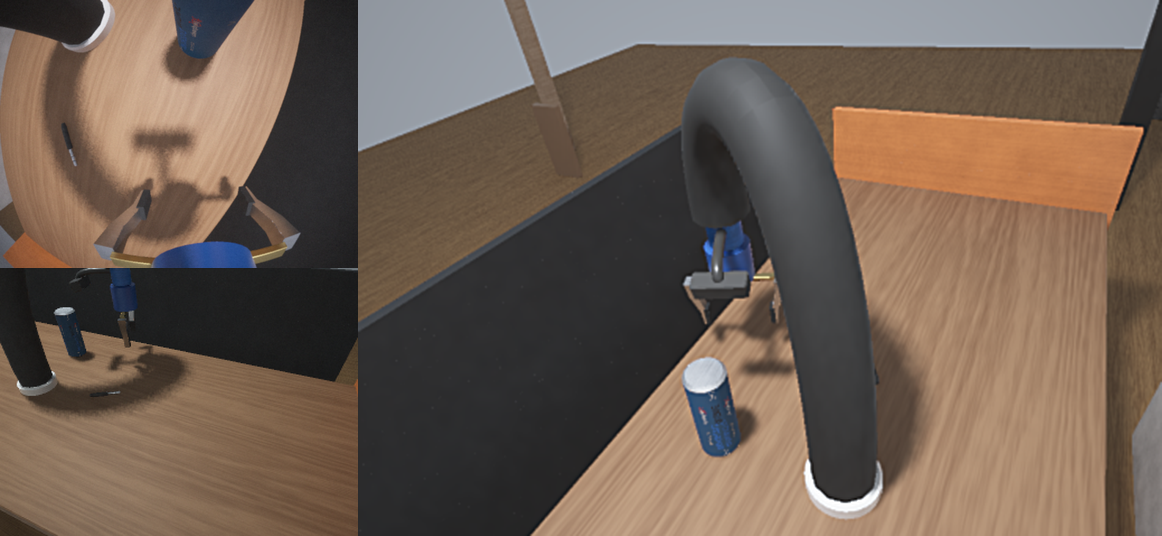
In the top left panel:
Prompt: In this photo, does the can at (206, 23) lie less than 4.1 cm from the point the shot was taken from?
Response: No.

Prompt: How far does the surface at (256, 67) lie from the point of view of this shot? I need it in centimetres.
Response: 17.3 cm.

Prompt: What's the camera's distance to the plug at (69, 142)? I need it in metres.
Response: 0.200 m.

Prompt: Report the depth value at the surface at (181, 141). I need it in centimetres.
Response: 20.0 cm.

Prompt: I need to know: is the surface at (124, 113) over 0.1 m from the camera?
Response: Yes.

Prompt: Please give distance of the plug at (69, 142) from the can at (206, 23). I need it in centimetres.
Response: 23.8 cm.

